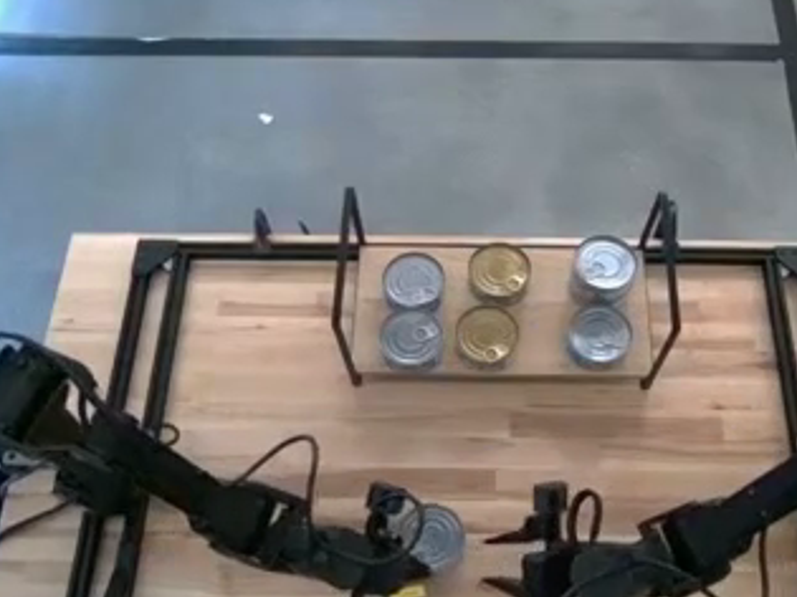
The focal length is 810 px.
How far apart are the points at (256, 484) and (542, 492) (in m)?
0.302
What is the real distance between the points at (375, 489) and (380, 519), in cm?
3.5
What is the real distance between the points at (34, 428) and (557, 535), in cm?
52.6
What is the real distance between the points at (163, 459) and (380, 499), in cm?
27.1
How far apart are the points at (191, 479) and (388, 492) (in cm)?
23.6
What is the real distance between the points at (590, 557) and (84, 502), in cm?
56.9
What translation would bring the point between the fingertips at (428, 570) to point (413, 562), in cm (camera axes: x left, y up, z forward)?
1.7, 1.5, -2.5
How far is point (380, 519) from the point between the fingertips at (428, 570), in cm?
10.0
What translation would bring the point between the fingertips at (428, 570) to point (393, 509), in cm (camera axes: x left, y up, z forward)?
3.8, 8.5, -6.8
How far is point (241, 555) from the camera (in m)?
0.813
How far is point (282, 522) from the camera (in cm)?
82.6
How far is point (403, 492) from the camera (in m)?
0.922
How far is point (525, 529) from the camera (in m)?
0.876
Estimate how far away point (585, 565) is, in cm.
76.7
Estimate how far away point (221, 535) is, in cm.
79.3
